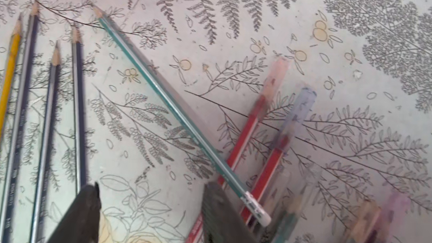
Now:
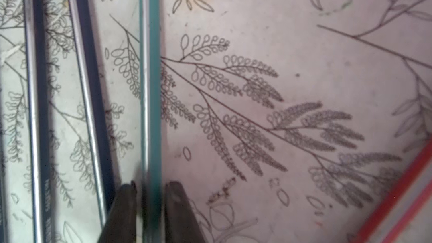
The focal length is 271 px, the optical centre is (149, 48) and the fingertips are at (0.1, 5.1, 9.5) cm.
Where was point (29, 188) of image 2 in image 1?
[34, 181]
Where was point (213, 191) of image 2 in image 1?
[138, 175]
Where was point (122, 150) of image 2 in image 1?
[91, 154]
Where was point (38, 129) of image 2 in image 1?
[46, 143]
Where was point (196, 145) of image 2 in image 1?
[131, 149]
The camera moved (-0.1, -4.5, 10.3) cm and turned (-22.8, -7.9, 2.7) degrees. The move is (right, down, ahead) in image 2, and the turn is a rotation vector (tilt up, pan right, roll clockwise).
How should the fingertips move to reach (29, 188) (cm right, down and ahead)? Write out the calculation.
In image 1: (34, 181)
Lens distortion: small
Corrected for the turn = (34, 181) rotated by (22.8, 7.9, -2.7) degrees = (88, 64)
Disparity in y = 64 - 188 = -124 px
Pixels from centre = 64 - 48 = 16 px
Depth = (focal length * move down - pixels from centre * move ahead) / disparity = (271 * (-4.5) - 16 * 10.3) / (-124) = (-1219.5 - 164.8) / (-124) = -1384.3 / (-124) = 11.2 cm
Right of the camera ~ -4.9 cm
Down from the camera ~ 5.3 cm
From the fingertips = (right, down, depth) - fingertips = (-4.9, 5.3, 11.2) - (0.1, 5.1, 9.5) = (-5.0, 0.2, 1.7) cm
Between the fingers? maybe
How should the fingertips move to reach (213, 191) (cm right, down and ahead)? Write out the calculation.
In image 1: (138, 175)
Lens distortion: small
Corrected for the turn = (138, 175) rotated by (22.8, 7.9, -2.7) degrees = (178, 59)
Disparity in y = 59 - 191 = -132 px
Pixels from centre = 59 - 48 = 11 px
Depth = (focal length * move down - pixels from centre * move ahead) / disparity = (271 * (-4.5) - 11 * 10.3) / (-132) = (-1219.5 - 113.3) / (-132) = -1332.8 / (-132) = 10.1 cm
Right of the camera ~ 2.4 cm
Down from the camera ~ 5.0 cm
From the fingertips = (right, down, depth) - fingertips = (2.4, 5.0, 10.1) - (0.1, 5.1, 9.5) = (2.3, -0.1, 0.6) cm
Between the fingers? maybe
